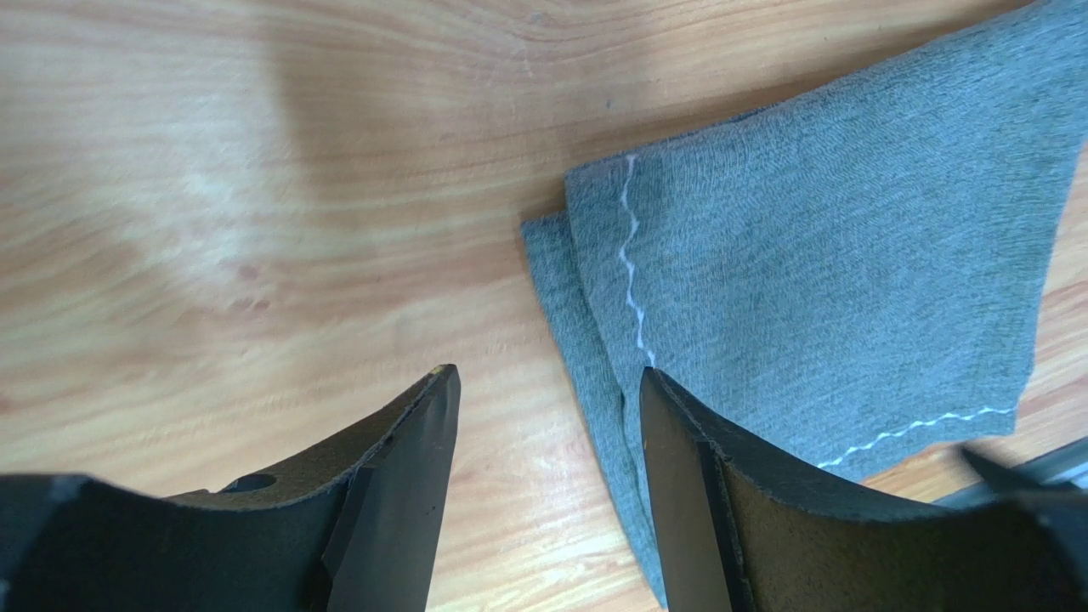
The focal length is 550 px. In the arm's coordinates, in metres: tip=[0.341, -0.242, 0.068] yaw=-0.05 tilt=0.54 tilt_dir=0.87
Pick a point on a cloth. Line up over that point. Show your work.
Cloth: pixel (795, 256)
Where the gripper would land: (495, 298)
Offset right in the image ≈ 0.127 m
Offset up in the image ≈ 0.003 m
Image right, in the arm's axes = (cos(yaw), sin(yaw)) = (cos(-0.05), sin(-0.05)) = (0.999, -0.050)
Image up, in the arm's axes = (-sin(yaw), cos(yaw)) = (0.050, 0.999)
Move = offset right × image right + offset up × image up = 0.127 × (0.999, -0.050) + 0.003 × (0.050, 0.999) = (0.127, -0.003) m
Target = tip + move = (0.341, -0.242) + (0.127, -0.003) = (0.468, -0.245) m
Distance to move = √(0.127² + (-0.003)²) = 0.127 m
Already lined up (within 0.02 m)? 0.127 ≥ 0.02, so no
